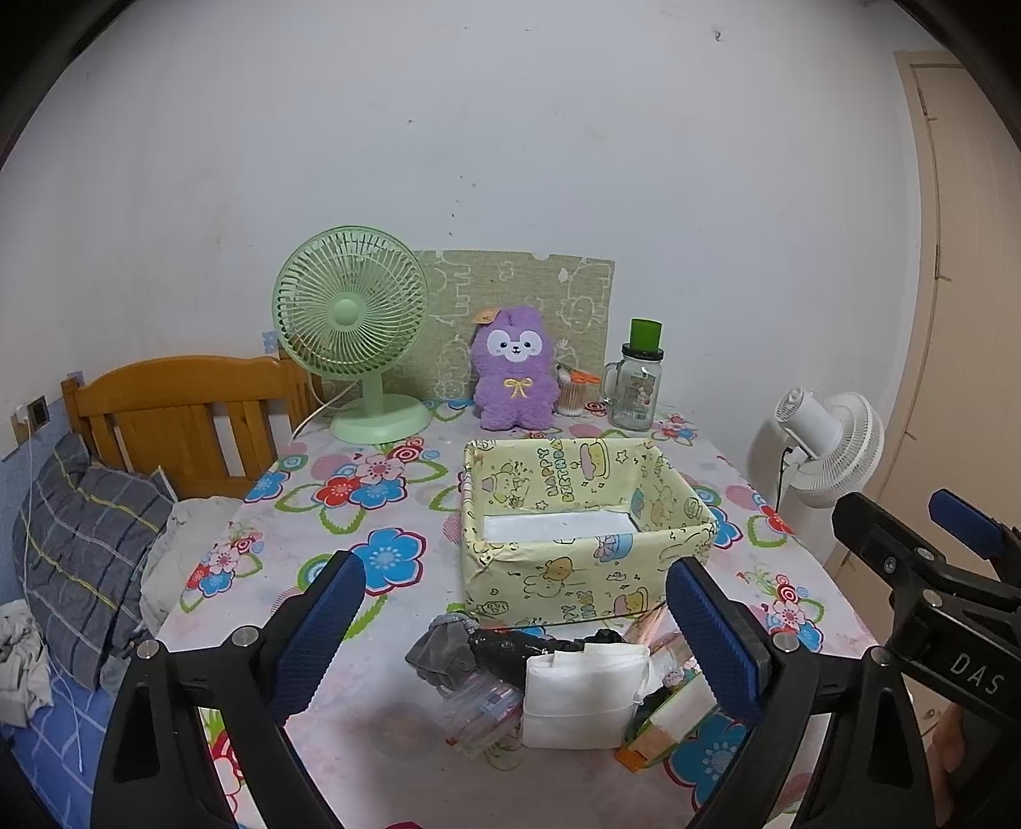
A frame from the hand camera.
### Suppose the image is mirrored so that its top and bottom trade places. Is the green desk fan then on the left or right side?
left

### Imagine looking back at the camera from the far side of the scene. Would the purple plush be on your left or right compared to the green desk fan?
left

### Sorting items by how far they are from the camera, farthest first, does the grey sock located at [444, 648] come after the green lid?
yes

